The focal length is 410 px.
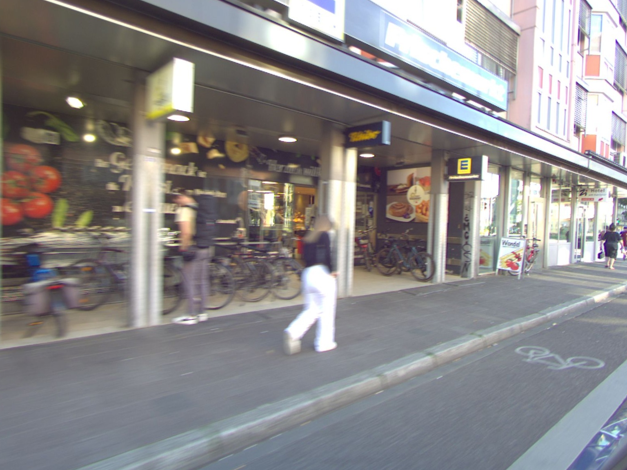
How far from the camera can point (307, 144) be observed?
958 centimetres

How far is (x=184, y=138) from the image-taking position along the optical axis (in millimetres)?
8176

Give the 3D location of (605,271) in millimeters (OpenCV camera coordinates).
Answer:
(9166, 1109, 13421)

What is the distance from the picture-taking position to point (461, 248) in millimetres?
10888

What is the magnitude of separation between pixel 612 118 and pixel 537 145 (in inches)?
400

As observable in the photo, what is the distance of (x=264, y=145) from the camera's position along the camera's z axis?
9.57 metres

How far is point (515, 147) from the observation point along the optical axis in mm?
9693

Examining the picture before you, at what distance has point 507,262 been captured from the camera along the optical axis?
1148cm

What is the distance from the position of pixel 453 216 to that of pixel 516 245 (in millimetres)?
1975

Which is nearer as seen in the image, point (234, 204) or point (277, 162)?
point (234, 204)

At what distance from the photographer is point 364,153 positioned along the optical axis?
10043 millimetres

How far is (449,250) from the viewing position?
36.5ft

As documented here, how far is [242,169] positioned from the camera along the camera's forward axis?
29.9 ft

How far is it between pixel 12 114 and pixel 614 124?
21.8m

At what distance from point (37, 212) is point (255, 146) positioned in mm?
4695

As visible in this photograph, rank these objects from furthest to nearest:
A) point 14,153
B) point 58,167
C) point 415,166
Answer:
point 415,166 > point 58,167 > point 14,153

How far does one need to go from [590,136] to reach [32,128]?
1860 cm

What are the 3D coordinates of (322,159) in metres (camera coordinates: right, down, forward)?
(0.15, -1.27, 7.09)

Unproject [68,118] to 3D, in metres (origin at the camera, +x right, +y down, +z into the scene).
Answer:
(-4.23, -1.93, 6.71)

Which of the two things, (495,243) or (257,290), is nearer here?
(257,290)

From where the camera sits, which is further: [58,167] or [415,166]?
[415,166]

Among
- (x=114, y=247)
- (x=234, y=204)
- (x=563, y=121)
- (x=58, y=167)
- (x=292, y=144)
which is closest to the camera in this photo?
(x=114, y=247)

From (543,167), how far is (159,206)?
13433 millimetres
